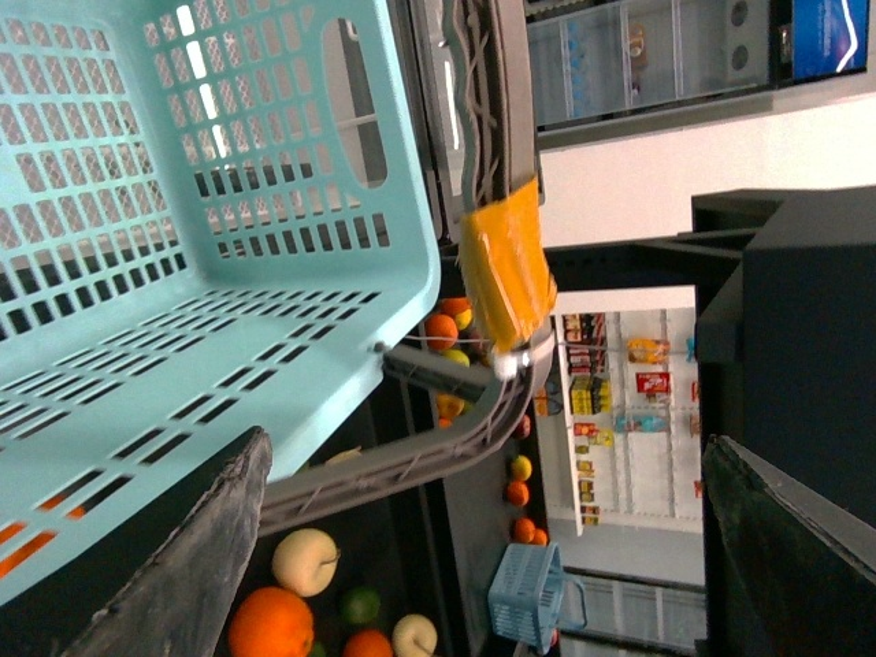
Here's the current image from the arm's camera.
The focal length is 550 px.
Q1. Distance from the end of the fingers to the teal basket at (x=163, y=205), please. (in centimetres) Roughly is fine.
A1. About 39cm

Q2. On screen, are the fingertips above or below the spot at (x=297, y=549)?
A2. Above

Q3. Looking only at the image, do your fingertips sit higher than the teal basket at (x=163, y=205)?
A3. No

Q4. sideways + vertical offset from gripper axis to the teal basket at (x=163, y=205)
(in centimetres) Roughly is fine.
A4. Left: 21cm, then down: 5cm

